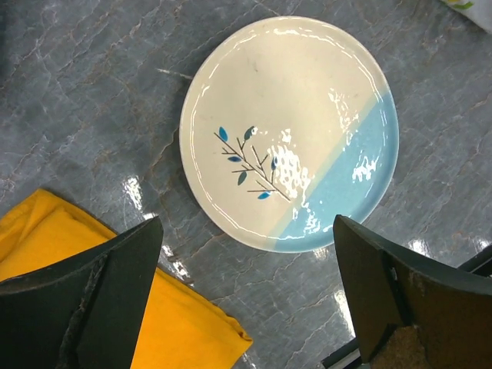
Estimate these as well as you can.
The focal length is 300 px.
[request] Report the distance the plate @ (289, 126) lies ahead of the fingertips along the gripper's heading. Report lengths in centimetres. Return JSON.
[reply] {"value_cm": 13.4}
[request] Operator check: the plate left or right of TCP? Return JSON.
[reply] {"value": "right"}
